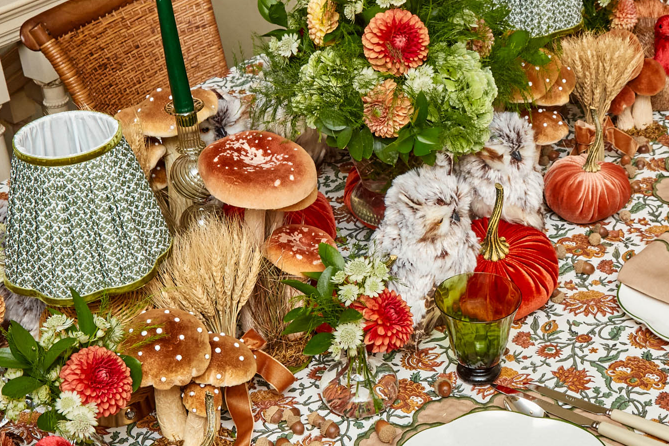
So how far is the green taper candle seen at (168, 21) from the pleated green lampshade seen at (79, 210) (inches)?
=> 10.8 inches
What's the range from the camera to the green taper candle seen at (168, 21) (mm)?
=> 1562 millimetres
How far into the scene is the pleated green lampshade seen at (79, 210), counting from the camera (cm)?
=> 142.2 centimetres
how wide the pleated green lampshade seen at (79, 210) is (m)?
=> 0.192 metres
